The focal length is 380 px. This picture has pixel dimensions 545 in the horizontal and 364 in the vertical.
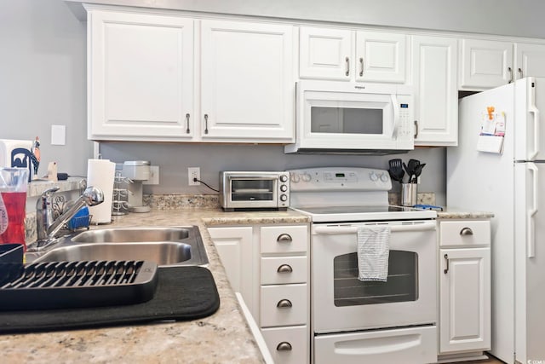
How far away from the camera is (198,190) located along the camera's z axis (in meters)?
2.54

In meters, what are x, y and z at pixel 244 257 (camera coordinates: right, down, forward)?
(-0.15, 0.40, 2.01)

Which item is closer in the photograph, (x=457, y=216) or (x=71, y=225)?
(x=71, y=225)

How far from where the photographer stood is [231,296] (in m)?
0.74

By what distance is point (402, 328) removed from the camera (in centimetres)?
214

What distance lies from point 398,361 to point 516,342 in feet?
2.28

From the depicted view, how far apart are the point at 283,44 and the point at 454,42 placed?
1.17 m

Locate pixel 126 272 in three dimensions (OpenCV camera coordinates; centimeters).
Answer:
(-29, 18, 75)

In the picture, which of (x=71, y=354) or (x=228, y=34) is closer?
(x=71, y=354)

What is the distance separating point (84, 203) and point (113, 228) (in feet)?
1.22

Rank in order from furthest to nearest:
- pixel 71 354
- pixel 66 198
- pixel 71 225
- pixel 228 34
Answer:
pixel 228 34
pixel 66 198
pixel 71 225
pixel 71 354

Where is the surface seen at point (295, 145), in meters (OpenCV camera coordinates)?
(0.14, -0.23, 2.40)

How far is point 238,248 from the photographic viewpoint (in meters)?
2.01

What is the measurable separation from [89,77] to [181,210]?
93 centimetres

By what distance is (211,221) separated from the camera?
1.96 meters

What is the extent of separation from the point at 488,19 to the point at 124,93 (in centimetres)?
252

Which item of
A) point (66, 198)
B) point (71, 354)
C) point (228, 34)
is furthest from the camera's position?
point (228, 34)

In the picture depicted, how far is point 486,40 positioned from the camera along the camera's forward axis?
2.57m

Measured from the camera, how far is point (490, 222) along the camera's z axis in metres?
2.35

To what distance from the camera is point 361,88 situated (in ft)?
7.77

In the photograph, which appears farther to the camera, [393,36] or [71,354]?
[393,36]

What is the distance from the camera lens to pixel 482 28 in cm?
269

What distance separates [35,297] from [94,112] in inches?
66.8
